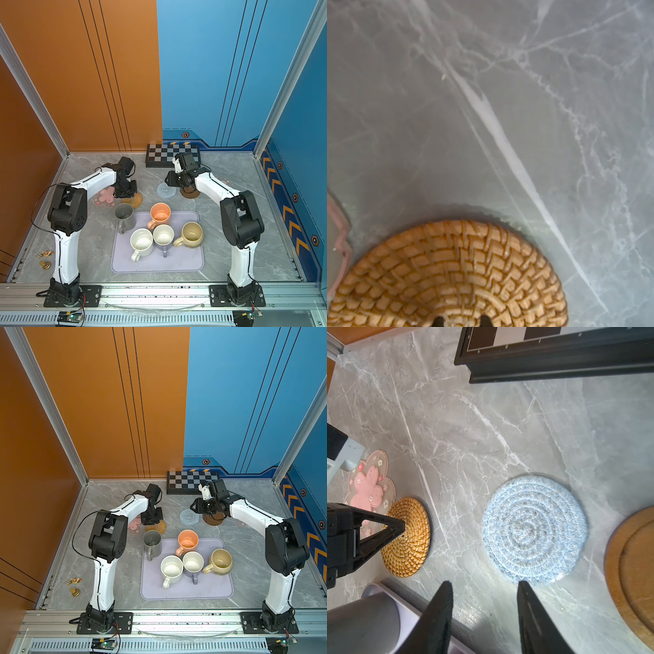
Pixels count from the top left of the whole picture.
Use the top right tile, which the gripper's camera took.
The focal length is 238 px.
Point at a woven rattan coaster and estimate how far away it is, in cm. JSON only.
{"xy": [447, 276], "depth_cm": 9.7}
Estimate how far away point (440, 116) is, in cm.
8.6
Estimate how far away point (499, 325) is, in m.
0.109
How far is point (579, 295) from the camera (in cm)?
12.0
